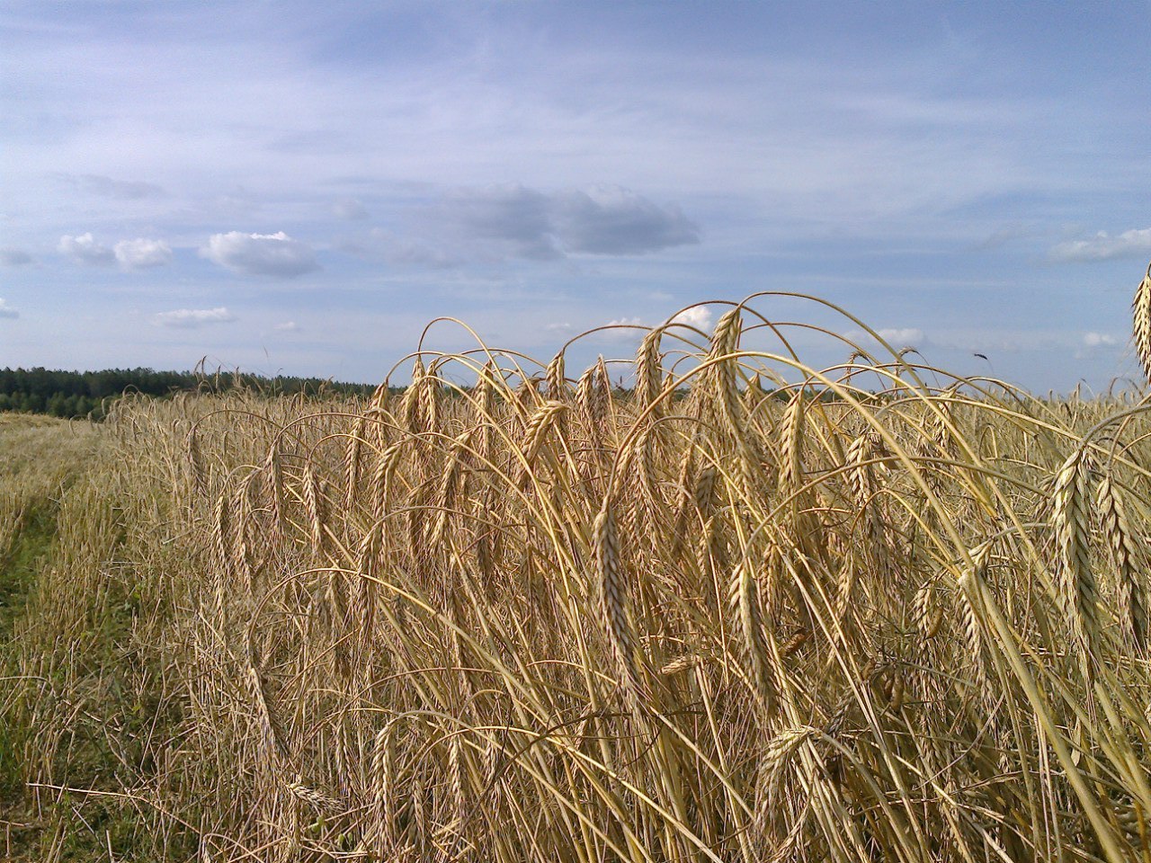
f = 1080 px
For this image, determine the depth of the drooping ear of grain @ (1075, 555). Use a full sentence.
The drooping ear of grain @ (1075, 555) sits 457 millimeters from the camera.
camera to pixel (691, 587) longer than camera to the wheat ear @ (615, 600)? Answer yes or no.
yes
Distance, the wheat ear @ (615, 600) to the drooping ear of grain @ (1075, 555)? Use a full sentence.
The estimated distance from the drooping ear of grain @ (1075, 555) to the wheat ear @ (615, 600) is 217 millimeters.
